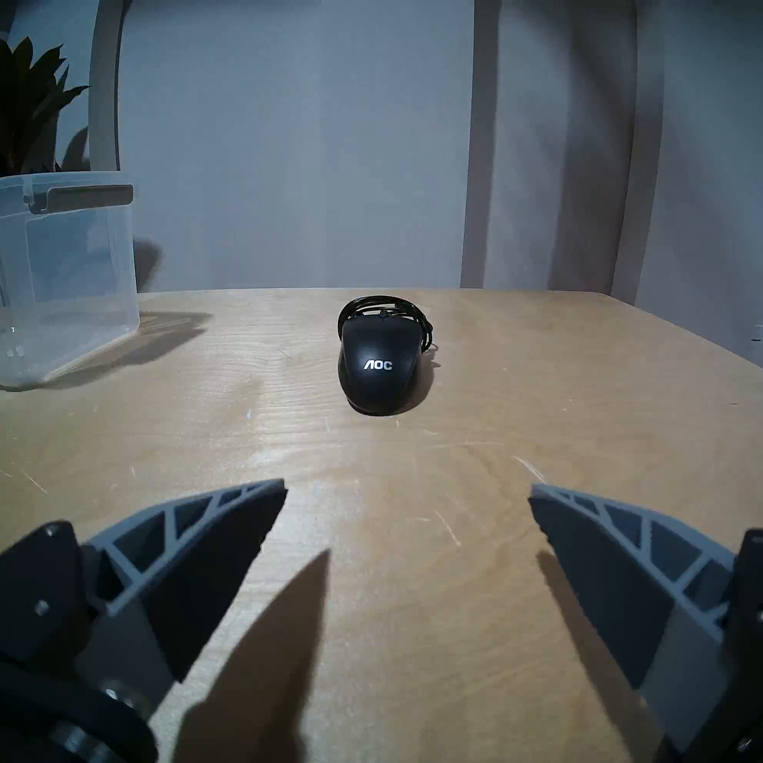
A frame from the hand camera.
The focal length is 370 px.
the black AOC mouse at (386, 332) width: 5.3 cm
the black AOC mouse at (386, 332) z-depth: 25.2 cm
